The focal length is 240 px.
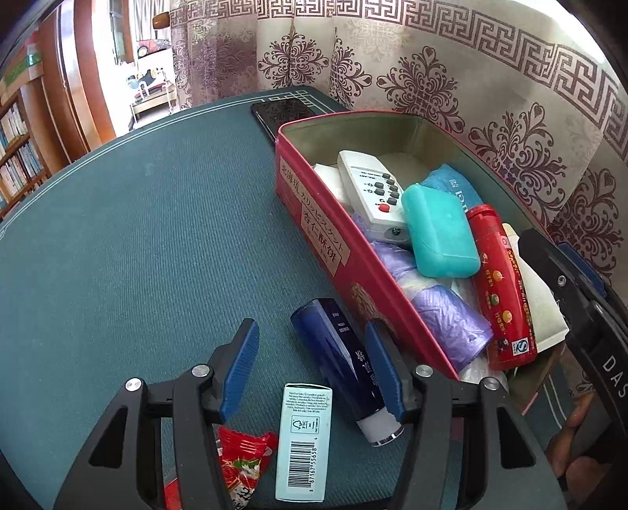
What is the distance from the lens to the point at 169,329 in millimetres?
134

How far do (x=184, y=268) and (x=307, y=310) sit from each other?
0.098m

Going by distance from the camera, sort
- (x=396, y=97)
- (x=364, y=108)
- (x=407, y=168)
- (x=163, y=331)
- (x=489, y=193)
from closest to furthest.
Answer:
(x=163, y=331), (x=489, y=193), (x=407, y=168), (x=396, y=97), (x=364, y=108)

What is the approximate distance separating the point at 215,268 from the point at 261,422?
0.107 m

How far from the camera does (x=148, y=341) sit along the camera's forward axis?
127 millimetres

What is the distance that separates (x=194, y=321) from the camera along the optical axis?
0.458ft

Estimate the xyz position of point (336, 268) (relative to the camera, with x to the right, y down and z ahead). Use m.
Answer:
(0.016, 0.003, 0.146)

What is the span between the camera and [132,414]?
47mm

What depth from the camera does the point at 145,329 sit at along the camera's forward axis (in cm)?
13.1

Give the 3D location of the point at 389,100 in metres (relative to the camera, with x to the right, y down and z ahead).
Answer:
(0.111, -0.229, 0.270)

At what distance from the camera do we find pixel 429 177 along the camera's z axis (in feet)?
0.529

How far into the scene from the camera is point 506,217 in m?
0.172

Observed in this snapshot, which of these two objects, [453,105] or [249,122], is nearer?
[453,105]

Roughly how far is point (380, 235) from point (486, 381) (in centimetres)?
8.7

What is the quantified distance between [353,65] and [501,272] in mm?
300

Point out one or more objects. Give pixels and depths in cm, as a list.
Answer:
- red snack packet (240,463): 8.3 cm
- teal case (440,232): 10.0 cm
- dark blue tube (345,365): 11.1 cm
- red tin box (314,220): 14.9 cm
- black phone (283,114): 27.3 cm
- white remote (373,192): 14.3 cm

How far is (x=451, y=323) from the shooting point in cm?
8.6

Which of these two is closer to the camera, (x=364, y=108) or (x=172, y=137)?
(x=172, y=137)
